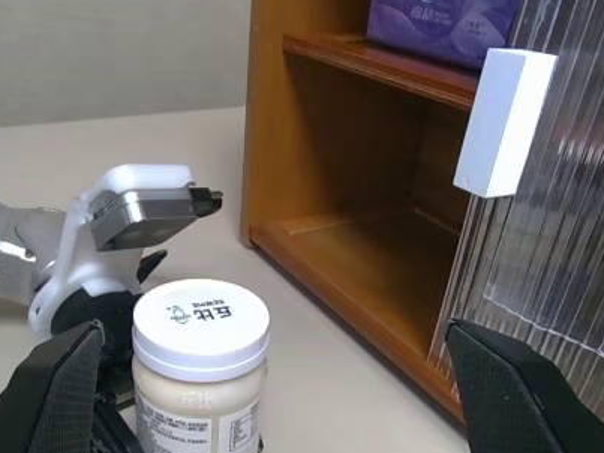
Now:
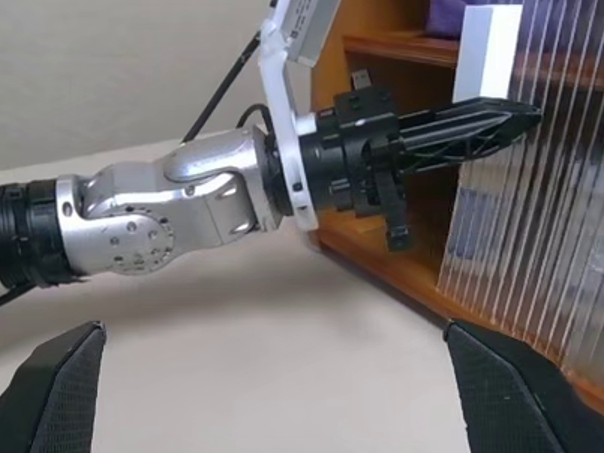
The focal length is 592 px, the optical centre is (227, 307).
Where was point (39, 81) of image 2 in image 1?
[1, 38]
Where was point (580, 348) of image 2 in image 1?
hidden
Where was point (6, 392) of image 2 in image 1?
on the gripper
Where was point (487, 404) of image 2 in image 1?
on the gripper
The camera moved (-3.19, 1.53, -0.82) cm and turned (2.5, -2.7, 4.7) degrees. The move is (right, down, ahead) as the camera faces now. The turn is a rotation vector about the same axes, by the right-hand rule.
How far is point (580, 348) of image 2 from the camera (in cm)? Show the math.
Same point in image 1: hidden, so can't triangulate
Depth ≈ 26.6 cm
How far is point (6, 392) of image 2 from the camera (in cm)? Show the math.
Same point in image 1: it moves with the camera, so can't triangulate
Depth ≈ 8.2 cm
